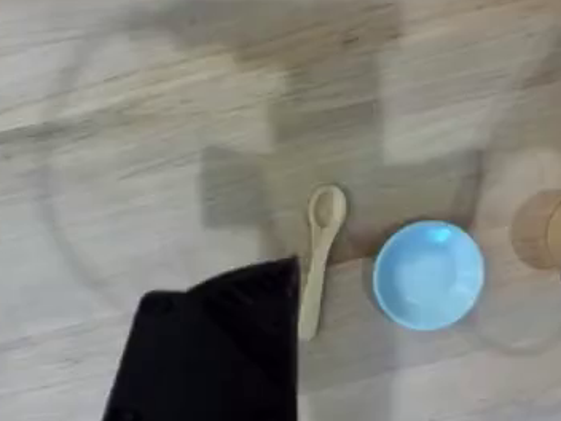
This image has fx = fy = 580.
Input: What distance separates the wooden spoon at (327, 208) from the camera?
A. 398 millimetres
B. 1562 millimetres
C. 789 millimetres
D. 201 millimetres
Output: A
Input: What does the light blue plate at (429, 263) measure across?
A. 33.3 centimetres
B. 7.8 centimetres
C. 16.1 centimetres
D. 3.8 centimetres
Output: B
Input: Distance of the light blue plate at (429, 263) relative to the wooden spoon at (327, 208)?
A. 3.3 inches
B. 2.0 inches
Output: A
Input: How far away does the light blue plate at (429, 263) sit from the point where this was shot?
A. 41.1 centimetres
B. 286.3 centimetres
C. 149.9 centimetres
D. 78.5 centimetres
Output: A
